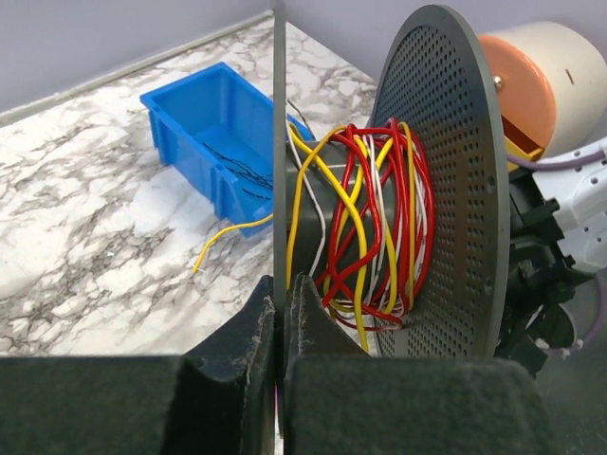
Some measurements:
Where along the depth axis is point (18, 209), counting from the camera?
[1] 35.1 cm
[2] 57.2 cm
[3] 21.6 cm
2
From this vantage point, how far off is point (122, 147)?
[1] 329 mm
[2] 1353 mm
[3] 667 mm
3
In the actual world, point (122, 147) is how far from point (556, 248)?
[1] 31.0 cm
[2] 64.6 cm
2
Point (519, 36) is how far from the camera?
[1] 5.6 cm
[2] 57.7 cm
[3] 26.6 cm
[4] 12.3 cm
2
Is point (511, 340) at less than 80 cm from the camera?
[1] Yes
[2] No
1
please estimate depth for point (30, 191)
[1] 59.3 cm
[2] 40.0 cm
1
